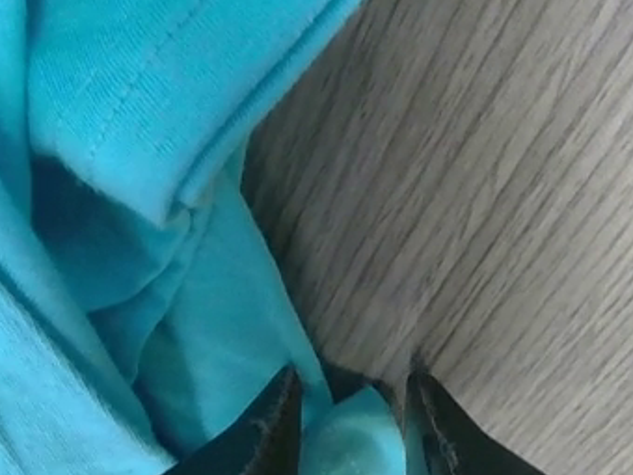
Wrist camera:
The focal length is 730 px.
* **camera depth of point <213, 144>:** 97 millimeters
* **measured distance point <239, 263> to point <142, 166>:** 35 millimeters
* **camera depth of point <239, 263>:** 130 millimeters
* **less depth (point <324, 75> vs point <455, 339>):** point <324, 75>
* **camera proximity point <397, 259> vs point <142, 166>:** point <142, 166>
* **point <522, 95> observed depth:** 112 millimeters
